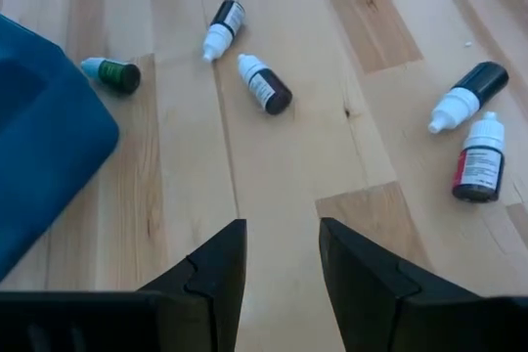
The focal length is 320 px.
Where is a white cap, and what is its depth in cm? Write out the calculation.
Location: (460, 104)
Edge pixels: (442, 100), (460, 122)
Apparent span = √((460 − 442)² + (122 − 100)²) = 28 px
Physical span ≈ 1.5 cm
Depth = focal length × physical span / apparent span = 320 × 1.5 / 28 = 17.1 cm
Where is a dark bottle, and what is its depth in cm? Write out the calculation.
Location: (115, 73)
Edge pixels: (108, 85), (113, 61)
Apparent span = √((113 − 108)² + (85 − 61)²) = 25 px
Physical span ≈ 1.8 cm
Depth = focal length × physical span / apparent span = 320 × 1.8 / 25 = 23.0 cm
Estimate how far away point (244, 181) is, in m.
0.187
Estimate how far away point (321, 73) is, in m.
0.207
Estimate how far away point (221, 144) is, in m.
0.200
